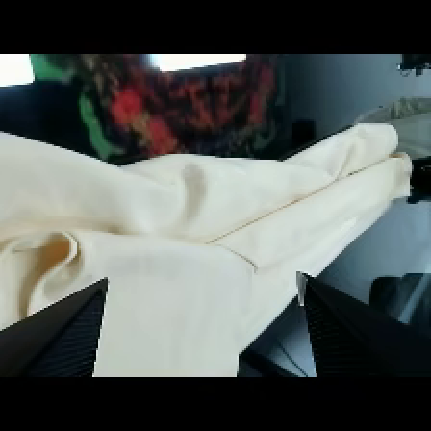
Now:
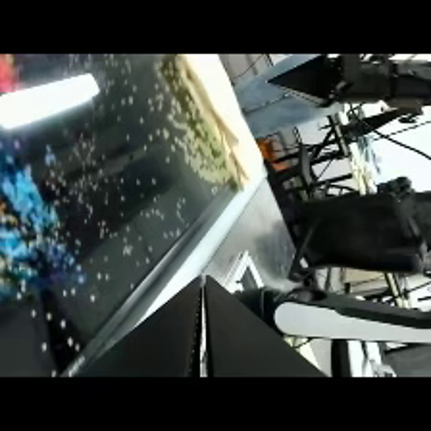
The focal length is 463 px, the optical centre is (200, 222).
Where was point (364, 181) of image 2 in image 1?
out of view
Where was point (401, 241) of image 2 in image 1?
out of view
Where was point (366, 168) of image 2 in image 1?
out of view
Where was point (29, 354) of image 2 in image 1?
out of view
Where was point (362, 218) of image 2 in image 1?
out of view
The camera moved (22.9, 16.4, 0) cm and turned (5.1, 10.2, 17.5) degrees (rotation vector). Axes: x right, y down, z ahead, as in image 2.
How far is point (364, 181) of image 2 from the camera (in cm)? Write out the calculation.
Same point in image 1: out of view, so can't triangulate
Depth ≈ 273.8 cm
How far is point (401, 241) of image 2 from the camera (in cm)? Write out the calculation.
Same point in image 1: out of view, so can't triangulate
Depth ≈ 177.8 cm
